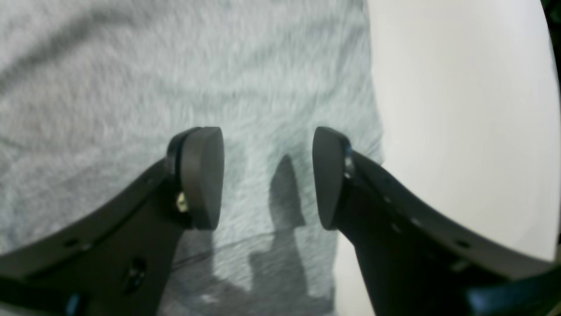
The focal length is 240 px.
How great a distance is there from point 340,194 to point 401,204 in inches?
0.96

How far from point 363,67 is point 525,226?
0.778 ft

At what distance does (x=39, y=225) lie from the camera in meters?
0.13

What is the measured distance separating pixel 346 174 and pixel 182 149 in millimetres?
58

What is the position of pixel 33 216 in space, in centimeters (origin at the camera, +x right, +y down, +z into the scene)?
(-13.9, 3.3, 13.3)

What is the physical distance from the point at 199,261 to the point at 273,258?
0.159ft

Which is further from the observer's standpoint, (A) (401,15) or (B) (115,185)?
(A) (401,15)

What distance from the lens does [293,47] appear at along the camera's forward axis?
18.8 cm

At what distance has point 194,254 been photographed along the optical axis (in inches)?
5.96

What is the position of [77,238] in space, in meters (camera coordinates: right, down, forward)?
(-0.046, 0.018, 0.053)

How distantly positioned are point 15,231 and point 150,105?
101 mm

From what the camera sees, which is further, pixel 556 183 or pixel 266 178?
pixel 556 183

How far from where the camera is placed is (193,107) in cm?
16.3

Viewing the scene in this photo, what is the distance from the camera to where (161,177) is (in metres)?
0.08

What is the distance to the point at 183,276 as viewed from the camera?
148 mm

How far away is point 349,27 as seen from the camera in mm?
206

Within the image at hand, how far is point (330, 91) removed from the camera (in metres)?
0.20

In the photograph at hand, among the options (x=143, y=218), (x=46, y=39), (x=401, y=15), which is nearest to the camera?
(x=143, y=218)

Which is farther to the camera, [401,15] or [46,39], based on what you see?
[401,15]

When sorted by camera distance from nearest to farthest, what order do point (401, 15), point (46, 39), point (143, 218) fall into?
point (143, 218) < point (46, 39) < point (401, 15)

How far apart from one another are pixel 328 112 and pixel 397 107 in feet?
0.23

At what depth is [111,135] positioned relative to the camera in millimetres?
149

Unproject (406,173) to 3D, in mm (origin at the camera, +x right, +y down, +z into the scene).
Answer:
(109, 13, 208)
